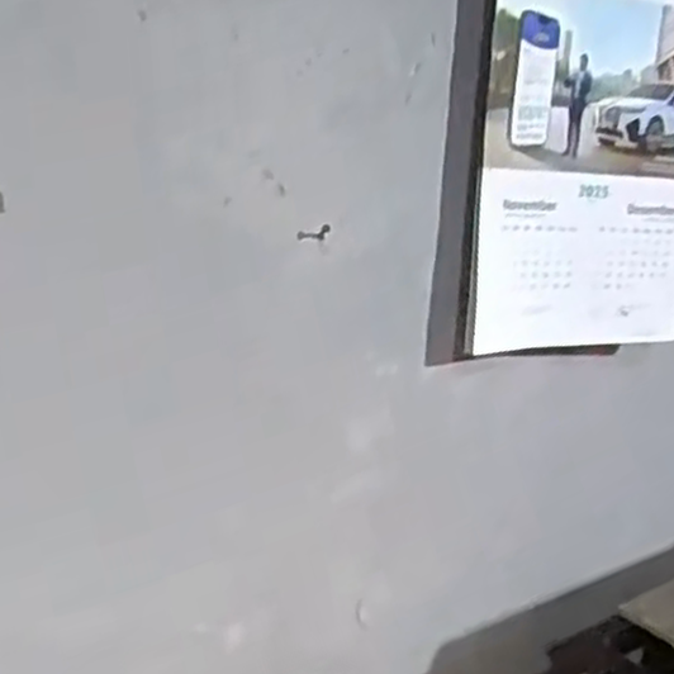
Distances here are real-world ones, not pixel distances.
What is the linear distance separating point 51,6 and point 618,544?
1172mm

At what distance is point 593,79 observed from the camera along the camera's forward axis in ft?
3.33

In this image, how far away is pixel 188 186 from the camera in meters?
0.85

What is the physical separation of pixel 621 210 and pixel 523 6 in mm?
246

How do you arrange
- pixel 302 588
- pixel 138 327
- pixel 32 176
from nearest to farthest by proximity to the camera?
pixel 32 176 → pixel 138 327 → pixel 302 588

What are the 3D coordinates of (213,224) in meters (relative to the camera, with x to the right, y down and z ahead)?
(-0.108, -0.098, 0.872)

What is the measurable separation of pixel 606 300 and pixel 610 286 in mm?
16

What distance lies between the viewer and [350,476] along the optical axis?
3.288ft

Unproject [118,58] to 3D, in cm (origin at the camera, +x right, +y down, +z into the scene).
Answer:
(-17.1, -21.8, 79.1)

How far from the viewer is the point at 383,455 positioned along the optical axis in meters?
1.04

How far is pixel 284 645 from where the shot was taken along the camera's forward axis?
95.3 cm

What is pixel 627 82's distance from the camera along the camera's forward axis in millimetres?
1033

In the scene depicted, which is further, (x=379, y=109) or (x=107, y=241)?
(x=379, y=109)

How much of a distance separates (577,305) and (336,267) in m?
0.29

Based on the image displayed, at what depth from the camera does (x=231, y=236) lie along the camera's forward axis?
884mm

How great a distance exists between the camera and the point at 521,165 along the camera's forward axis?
975 mm

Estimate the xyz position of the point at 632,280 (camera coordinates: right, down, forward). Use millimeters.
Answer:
(330, -63, 1091)

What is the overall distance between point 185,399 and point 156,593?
0.580 ft

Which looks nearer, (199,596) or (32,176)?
(32,176)

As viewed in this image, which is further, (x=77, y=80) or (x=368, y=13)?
(x=368, y=13)

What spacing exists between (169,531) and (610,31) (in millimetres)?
657

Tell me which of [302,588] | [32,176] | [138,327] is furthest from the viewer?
[302,588]

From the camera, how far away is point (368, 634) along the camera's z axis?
1.03m
